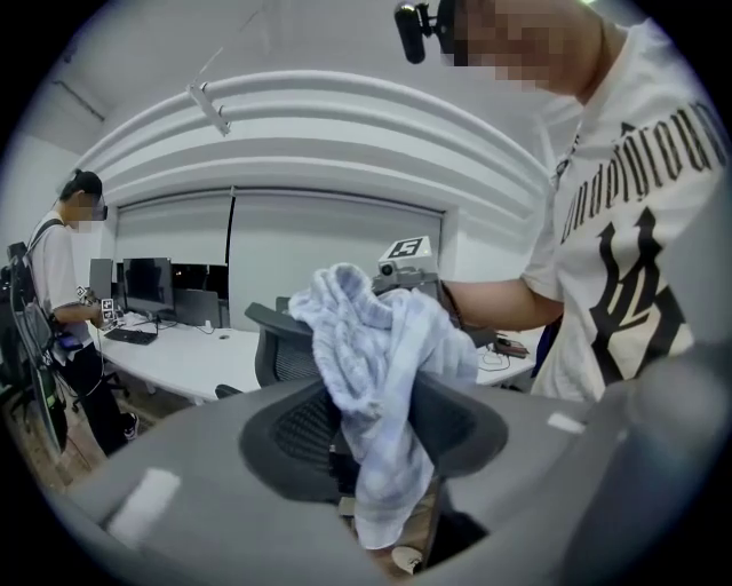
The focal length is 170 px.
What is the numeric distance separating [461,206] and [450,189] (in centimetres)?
16.0

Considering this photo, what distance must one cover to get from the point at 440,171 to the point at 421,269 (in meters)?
1.19

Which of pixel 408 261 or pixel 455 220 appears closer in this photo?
pixel 408 261

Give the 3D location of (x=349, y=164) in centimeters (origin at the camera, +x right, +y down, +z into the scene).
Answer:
(-12.2, -84.0, 99.9)

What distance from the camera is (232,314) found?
45.50 inches

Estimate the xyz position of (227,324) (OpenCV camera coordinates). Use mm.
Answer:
(-1140, 276, 1164)

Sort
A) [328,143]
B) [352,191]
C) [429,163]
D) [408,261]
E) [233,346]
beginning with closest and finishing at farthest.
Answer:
1. [408,261]
2. [233,346]
3. [328,143]
4. [429,163]
5. [352,191]

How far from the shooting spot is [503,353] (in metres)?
0.90

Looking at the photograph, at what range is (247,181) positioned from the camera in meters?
0.96

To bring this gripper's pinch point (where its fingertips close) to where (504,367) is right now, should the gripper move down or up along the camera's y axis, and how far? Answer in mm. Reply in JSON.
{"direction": "down", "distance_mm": 367}

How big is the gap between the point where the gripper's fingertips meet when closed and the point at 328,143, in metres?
1.24

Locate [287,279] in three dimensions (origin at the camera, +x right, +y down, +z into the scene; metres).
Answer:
(-0.593, -0.078, 1.212)

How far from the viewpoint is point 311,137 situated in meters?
0.81

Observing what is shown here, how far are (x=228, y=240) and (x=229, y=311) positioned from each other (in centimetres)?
55.5

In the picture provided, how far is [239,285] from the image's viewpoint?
3.765ft

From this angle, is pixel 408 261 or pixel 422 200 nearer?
pixel 408 261

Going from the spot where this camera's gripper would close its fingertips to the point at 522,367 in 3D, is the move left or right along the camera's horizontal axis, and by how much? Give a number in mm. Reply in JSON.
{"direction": "right", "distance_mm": 850}

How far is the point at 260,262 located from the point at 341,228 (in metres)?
0.66

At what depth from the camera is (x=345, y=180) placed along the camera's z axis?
3.333 ft

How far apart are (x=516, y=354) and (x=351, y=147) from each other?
1.67 m

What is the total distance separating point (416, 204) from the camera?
1261mm

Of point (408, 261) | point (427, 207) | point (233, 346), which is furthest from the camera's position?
point (427, 207)

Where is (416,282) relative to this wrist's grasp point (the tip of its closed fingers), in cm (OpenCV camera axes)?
(6.4, -6.6, 13.8)

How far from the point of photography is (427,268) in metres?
0.26

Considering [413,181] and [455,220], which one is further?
[455,220]

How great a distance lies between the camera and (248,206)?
1081mm

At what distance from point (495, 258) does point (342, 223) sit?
1339 mm
